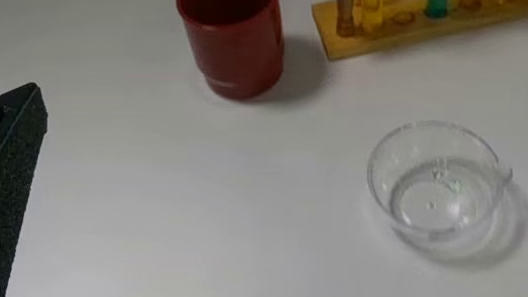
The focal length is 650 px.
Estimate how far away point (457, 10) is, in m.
0.559
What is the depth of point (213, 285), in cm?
45.3
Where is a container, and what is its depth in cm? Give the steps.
Pixel: (437, 185)
Edges: (372, 153), (499, 216)
Size in the image = sqrt((499 - 372)^2 + (216 - 153)^2) = 142 px
True size: about 9.8 cm
Distance = focal length * true size / size in the image = 650 * 9.8 / 142 = 44.9 cm
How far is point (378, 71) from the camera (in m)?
0.545
